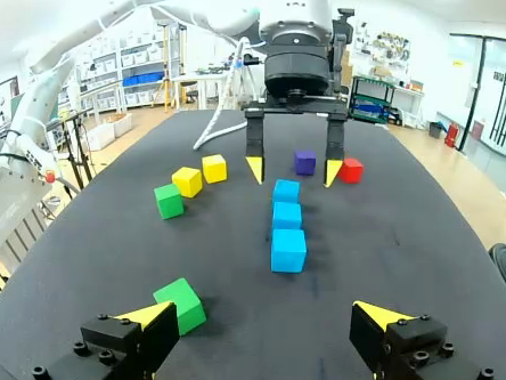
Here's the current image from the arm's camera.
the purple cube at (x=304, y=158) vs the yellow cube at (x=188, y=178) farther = The purple cube.
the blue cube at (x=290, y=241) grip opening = 0.03 metres.
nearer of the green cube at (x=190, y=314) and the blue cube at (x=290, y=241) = The green cube.
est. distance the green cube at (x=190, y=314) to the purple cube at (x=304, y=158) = 0.29 metres.
